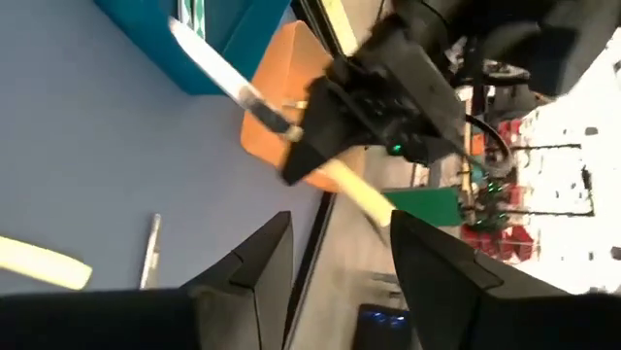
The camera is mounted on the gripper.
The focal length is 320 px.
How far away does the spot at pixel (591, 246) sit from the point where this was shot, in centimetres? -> 328.1
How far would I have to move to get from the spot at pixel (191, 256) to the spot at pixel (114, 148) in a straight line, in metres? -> 0.134
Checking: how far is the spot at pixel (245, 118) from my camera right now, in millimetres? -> 404
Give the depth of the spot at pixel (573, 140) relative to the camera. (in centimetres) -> 338.7
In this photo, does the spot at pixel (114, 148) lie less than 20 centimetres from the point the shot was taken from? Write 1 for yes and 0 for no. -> 0
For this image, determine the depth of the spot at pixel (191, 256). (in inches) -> 13.2
